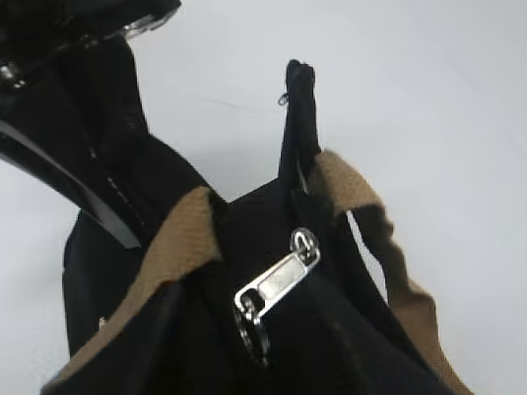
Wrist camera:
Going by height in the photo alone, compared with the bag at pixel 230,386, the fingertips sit higher.
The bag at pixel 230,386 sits 2 centimeters from the gripper's fingertips.
